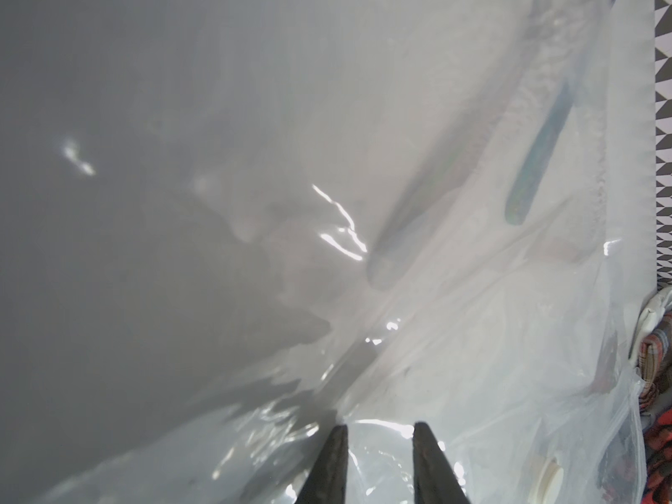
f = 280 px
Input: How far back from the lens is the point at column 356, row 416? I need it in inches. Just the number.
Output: 4.3
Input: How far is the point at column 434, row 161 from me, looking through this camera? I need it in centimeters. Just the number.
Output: 10.9
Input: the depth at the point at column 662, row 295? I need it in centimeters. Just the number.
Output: 49.0
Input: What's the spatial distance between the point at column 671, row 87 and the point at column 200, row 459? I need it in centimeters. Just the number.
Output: 44.4
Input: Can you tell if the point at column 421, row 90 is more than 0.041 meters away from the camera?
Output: yes
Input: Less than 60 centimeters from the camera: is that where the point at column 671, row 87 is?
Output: yes
